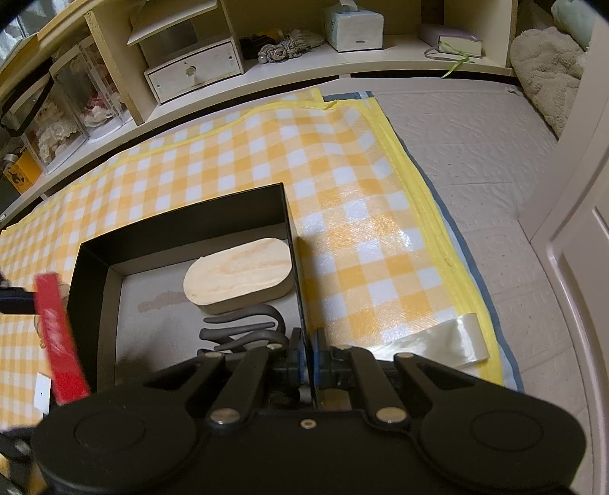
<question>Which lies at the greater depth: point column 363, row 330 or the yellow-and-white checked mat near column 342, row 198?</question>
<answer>the yellow-and-white checked mat near column 342, row 198</answer>
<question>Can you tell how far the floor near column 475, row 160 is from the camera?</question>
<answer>approx. 28.8 cm</answer>
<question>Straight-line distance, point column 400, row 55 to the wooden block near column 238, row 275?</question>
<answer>approx. 47.0 cm</answer>
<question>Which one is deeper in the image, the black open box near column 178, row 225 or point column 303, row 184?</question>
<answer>point column 303, row 184</answer>
